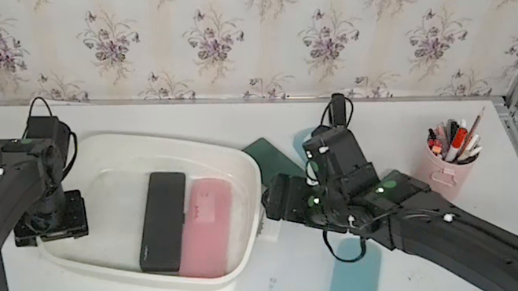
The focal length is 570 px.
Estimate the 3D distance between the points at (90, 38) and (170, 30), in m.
0.161
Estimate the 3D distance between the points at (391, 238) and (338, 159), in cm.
11.3
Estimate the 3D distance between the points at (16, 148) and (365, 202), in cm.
41.8
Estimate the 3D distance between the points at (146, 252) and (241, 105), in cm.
43.3
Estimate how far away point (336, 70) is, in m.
1.223
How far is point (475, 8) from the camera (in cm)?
111.1
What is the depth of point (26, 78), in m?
1.215
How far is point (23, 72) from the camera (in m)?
1.206
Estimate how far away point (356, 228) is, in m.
0.664
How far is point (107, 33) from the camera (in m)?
1.146
